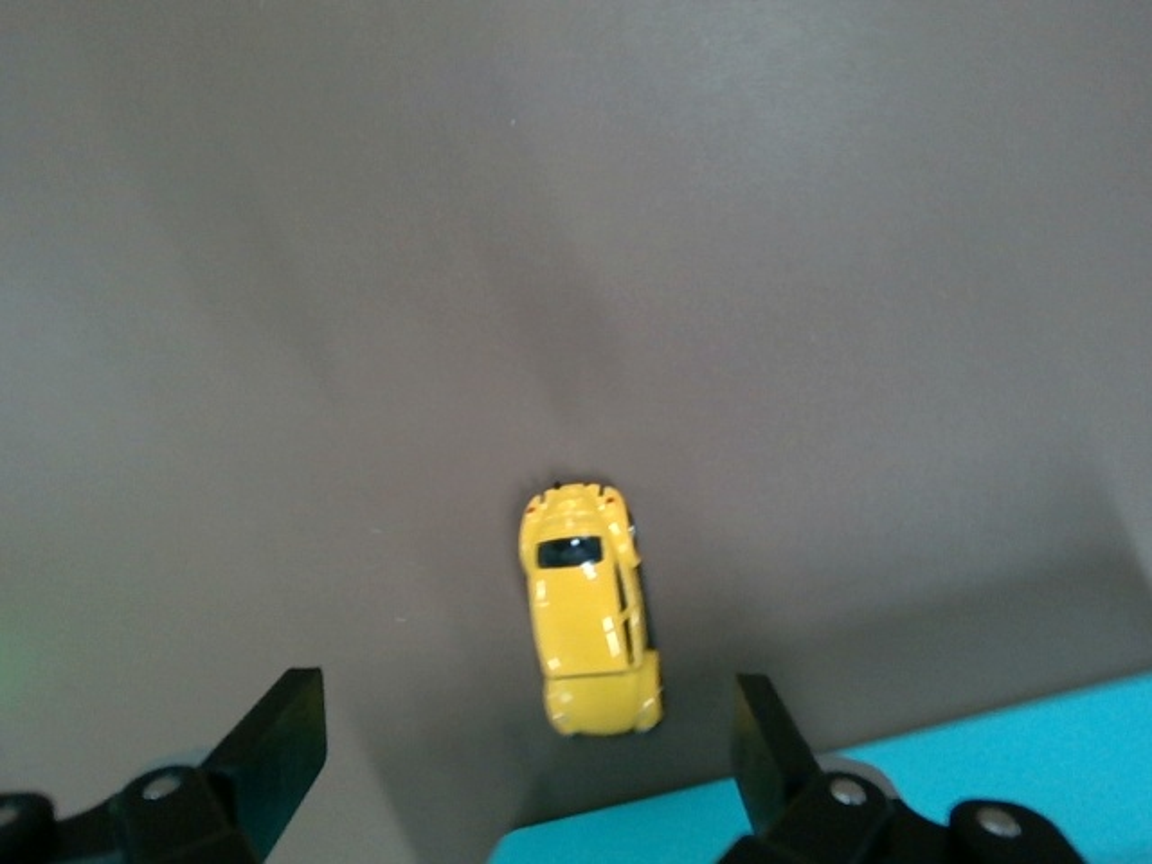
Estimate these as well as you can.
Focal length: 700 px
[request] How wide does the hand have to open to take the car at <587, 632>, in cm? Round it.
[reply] My estimate is 4 centimeters.
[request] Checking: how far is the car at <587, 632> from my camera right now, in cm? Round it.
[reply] The camera is 26 centimeters from the car at <587, 632>.
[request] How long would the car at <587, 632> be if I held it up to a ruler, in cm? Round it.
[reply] Roughly 10 centimeters at its longest.
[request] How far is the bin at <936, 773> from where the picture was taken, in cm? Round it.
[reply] 25 centimeters from the camera.
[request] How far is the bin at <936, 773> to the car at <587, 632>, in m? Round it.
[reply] approx 0.13 meters
